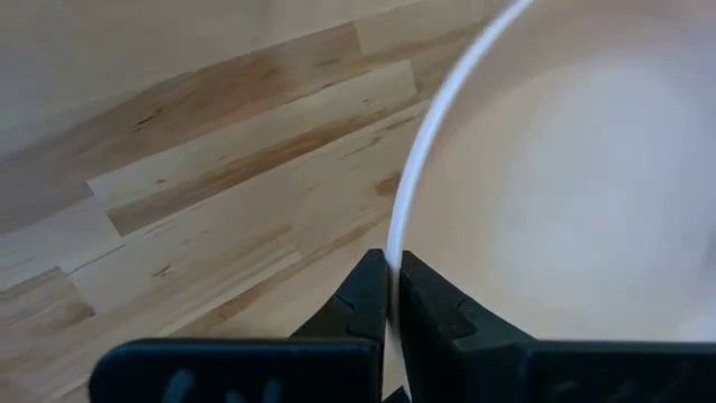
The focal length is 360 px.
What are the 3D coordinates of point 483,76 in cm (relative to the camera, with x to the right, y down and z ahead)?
(3.9, -4.0, 11.3)

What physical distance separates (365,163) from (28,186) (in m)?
0.246

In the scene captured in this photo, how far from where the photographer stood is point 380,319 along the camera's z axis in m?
0.065

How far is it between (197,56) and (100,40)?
0.056 m

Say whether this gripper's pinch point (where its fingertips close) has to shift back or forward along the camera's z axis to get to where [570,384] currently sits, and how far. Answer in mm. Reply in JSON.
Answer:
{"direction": "back", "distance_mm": 73}

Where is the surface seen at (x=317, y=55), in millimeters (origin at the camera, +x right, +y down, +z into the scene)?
(-36, -123, 298)

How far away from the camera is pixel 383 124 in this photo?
0.347 metres

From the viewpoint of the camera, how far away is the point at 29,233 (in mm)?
230

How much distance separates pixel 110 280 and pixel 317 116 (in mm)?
200

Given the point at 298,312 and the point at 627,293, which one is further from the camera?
the point at 298,312

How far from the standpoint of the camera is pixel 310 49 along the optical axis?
0.294m

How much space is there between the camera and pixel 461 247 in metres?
0.132

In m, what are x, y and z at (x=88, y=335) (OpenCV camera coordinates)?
(-0.197, 0.095, 0.260)

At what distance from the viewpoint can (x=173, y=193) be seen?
0.877ft

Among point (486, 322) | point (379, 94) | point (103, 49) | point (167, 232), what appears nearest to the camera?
point (486, 322)

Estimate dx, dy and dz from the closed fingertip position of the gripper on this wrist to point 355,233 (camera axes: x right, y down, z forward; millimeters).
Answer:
(-15, 9, 250)

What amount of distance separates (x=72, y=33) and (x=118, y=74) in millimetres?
30

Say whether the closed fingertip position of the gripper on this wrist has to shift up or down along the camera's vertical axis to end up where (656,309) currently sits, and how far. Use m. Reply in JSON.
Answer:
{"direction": "down", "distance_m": 0.026}

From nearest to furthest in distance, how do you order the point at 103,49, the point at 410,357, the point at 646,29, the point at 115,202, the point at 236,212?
1. the point at 410,357
2. the point at 646,29
3. the point at 103,49
4. the point at 115,202
5. the point at 236,212

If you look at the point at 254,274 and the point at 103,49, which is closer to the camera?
the point at 103,49

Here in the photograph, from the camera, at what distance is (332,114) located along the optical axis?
0.317 meters

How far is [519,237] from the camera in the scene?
0.140 meters

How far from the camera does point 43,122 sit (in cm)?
22.0

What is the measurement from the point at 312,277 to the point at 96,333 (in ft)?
0.562

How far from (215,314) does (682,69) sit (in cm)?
33.0

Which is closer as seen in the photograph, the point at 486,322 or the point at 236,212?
the point at 486,322

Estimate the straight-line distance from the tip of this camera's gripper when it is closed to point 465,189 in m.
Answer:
0.040
